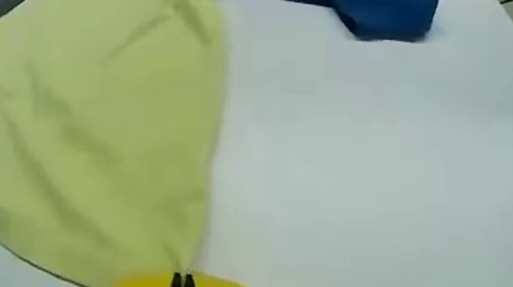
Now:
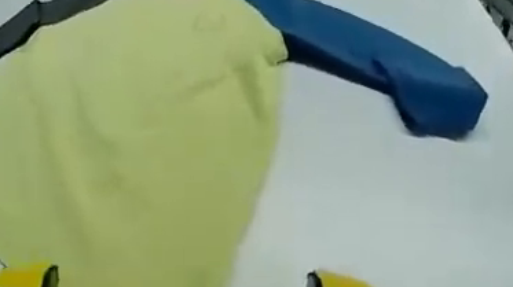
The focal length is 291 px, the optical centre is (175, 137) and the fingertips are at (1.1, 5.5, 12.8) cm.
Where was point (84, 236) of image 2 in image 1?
[58, 201]
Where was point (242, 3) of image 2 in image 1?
out of view
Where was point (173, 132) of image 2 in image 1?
[123, 81]
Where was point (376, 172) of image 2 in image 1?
[331, 81]
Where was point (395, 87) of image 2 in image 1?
[336, 0]
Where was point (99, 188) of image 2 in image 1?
[64, 153]
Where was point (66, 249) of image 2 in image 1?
[46, 213]
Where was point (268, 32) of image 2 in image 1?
out of view
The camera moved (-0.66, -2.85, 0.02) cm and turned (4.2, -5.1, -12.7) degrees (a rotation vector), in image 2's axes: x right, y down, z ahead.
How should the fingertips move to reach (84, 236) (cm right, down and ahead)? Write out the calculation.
Match in image 1: (58, 201)
Lens distortion: too large to triangulate
Depth by eye ~ 17.5 cm
Right of the camera ~ -5.9 cm
Down from the camera ~ 6.5 cm
From the fingertips = (right, down, depth) - fingertips = (-5.9, 6.5, 17.5) - (1.1, 5.5, 12.8) = (-7.0, 1.0, 4.7) cm
Between the fingers? no
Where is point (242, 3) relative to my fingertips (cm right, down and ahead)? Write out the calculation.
Match in image 1: out of view, so can't triangulate
Depth by eye ~ 29.2 cm
Right of the camera ~ 7.4 cm
Down from the camera ~ -14.9 cm
From the fingertips = (right, down, depth) - fingertips = (7.4, -14.9, 29.2) - (1.1, 5.5, 12.8) = (6.3, -20.4, 16.4) cm
Between the fingers? no
